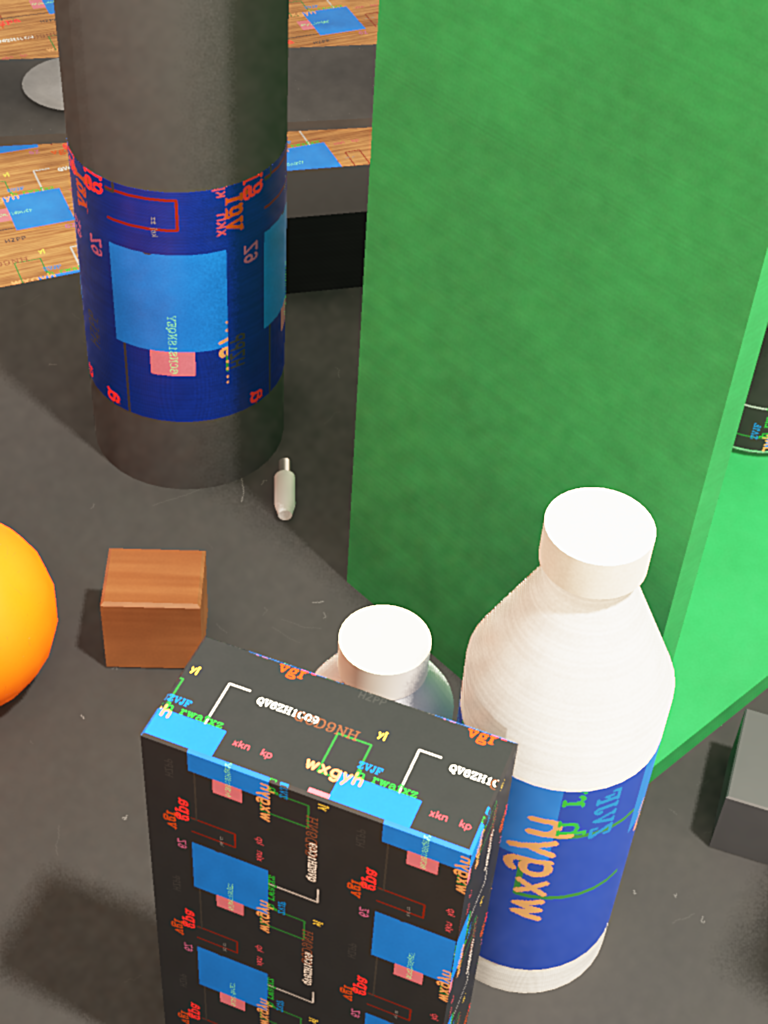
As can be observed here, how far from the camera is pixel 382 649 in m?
0.500

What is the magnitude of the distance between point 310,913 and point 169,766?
5.8 centimetres

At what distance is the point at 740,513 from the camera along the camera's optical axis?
69.2 centimetres

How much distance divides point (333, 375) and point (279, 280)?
0.369 feet

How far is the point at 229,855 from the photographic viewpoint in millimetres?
407

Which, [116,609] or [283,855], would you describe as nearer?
[283,855]

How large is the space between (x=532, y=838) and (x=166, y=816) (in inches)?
4.73

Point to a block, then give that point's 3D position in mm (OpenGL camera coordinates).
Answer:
[153,607], at (-89, -37, -597)

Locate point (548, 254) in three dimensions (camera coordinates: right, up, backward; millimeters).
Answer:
(50, 79, -475)

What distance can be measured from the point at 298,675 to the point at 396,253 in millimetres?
188

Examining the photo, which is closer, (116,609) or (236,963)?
(236,963)

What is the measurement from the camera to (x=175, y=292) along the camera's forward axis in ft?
2.048

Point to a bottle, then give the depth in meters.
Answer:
(573, 732), 0.434 meters

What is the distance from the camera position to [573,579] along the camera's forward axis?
0.413 m

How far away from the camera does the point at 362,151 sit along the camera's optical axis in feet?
8.352

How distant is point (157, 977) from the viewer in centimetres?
52.5

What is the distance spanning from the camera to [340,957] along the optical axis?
0.419 metres

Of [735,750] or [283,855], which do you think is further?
[735,750]

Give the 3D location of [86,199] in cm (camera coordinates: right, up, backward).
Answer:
(-11.8, 12.3, -61.2)
